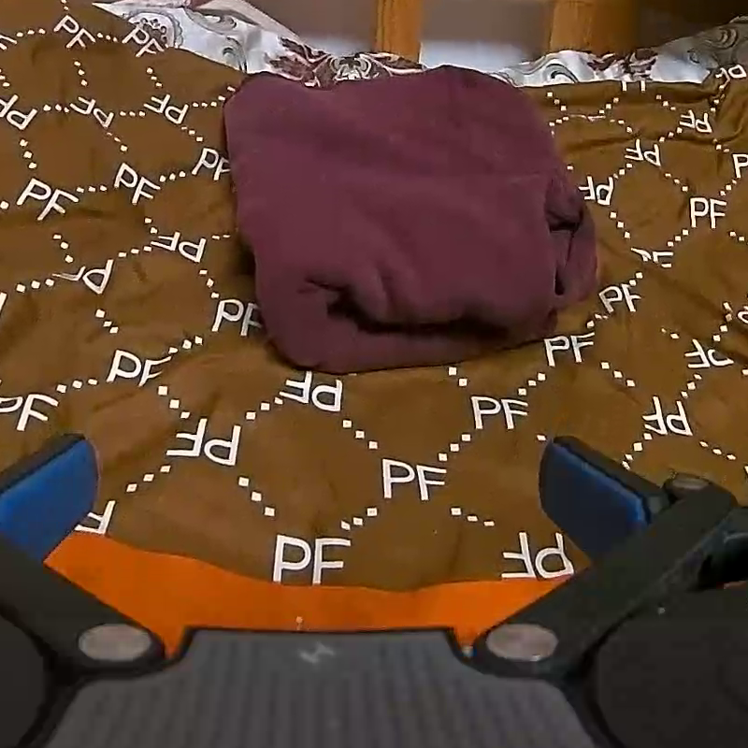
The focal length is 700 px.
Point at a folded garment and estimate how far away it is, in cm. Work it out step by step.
Pixel: (398, 211)
Endpoints: (236, 223), (579, 192)
Apparent span = √((579 - 236)² + (223 - 192)²) = 344 px
True span ≈ 20.2 cm
Depth = focal length · true span / apparent span = 700 · 20.2 / 344 = 41.1 cm
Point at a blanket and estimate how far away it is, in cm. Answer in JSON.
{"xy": [14, 222], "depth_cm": 37.8}
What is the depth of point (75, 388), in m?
0.328
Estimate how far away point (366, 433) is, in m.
0.339
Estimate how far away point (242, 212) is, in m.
0.405
